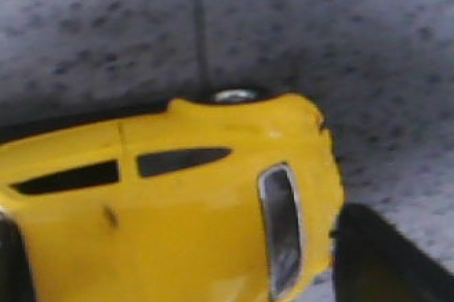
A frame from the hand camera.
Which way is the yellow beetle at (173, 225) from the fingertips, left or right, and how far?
Around 3 millimetres to the left.
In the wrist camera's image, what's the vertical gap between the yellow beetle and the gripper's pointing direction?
Offset is 9 millimetres up.
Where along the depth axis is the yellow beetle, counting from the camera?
Roughly 112 millimetres from the viewpoint.
